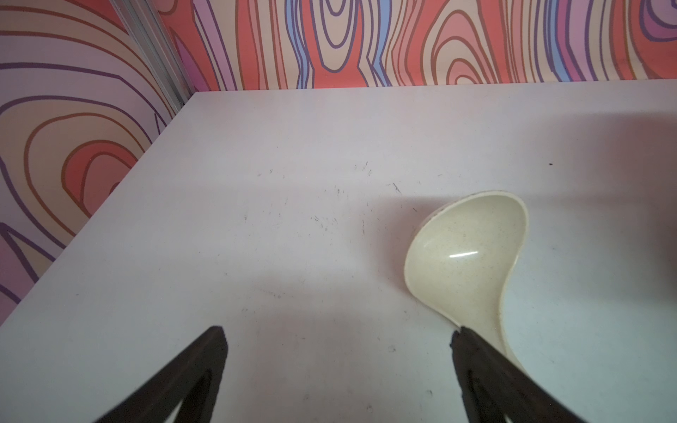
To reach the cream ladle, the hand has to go right.
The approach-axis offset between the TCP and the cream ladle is 86 millimetres.
